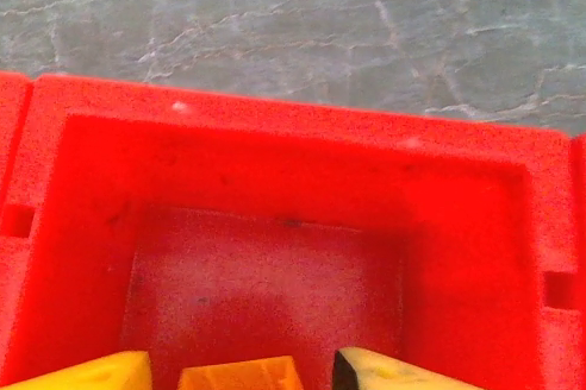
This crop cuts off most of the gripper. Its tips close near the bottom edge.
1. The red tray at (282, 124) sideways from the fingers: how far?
10 millimeters to the right
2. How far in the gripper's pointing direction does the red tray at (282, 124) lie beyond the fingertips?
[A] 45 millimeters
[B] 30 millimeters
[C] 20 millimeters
B
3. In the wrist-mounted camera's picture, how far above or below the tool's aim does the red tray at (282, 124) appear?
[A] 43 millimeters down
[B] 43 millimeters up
B
